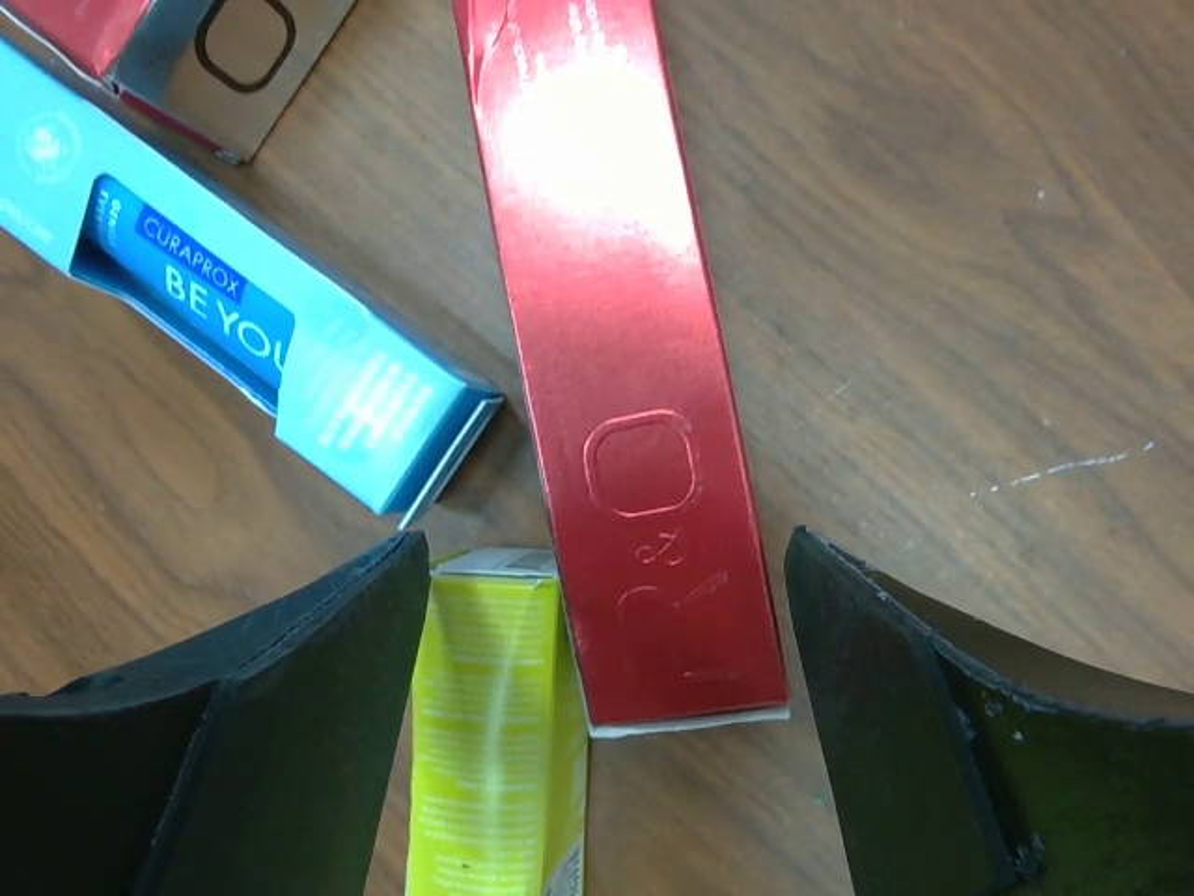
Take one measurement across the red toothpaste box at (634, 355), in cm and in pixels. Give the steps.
Real span ≈ 3.7 cm
Edge pixels: (524, 376), (720, 339)
Apparent span = √((720 - 524)² + (376 - 339)²) = 199 px
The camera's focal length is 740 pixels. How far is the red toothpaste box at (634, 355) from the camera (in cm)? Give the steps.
Depth = focal length · real span / apparent span = 740 · 3.7 / 199 = 13.8 cm
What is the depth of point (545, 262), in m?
0.14
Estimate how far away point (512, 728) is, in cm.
14.8
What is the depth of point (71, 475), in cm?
21.0
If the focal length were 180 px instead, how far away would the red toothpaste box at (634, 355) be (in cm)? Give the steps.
Depth = focal length · real span / apparent span = 180 · 3.7 / 199 = 3.3 cm
